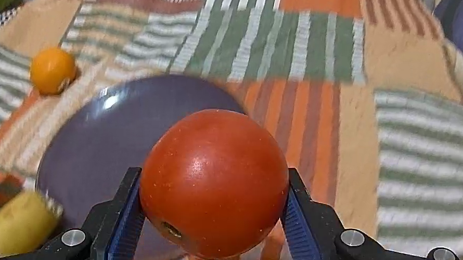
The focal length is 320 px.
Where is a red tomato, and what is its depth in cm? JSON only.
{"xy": [214, 180], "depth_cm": 8.5}
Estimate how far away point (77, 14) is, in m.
0.463
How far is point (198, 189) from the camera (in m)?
0.085
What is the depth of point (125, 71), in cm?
37.7
